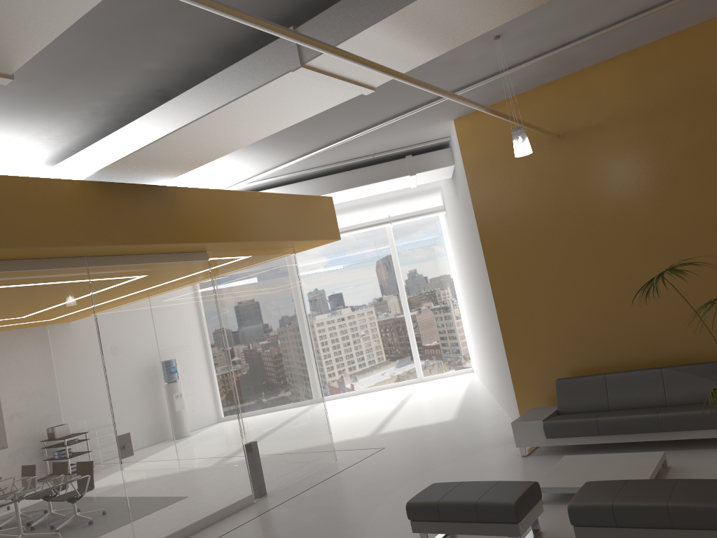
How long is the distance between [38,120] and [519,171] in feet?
18.8

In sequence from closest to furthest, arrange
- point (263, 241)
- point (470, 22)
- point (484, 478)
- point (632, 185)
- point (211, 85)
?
1. point (470, 22)
2. point (211, 85)
3. point (484, 478)
4. point (632, 185)
5. point (263, 241)

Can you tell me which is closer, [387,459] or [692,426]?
[692,426]

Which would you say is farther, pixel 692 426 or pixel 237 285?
pixel 237 285

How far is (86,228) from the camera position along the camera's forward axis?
20.6 ft

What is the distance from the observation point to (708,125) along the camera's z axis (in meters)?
7.03

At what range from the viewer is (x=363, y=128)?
834 cm

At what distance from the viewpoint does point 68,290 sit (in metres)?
6.54

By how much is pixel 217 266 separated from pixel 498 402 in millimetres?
5928

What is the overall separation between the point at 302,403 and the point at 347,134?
153 inches

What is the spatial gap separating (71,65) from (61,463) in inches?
148

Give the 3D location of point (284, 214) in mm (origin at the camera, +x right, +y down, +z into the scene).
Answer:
(-1047, -779, 8802)

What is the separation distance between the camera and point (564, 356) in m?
8.11

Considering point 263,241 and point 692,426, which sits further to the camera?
point 263,241

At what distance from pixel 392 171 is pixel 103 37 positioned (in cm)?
589

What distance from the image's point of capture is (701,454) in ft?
20.3

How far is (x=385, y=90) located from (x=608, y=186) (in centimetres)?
303

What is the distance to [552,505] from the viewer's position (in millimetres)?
5662

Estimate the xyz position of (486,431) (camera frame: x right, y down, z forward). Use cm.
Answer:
(190, 241, 923)

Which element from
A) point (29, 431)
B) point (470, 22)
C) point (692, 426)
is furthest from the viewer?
point (692, 426)

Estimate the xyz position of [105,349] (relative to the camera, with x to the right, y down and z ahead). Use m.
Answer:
(-2.74, 0.88, 6.73)

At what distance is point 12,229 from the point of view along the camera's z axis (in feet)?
18.7

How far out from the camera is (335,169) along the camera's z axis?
10236mm
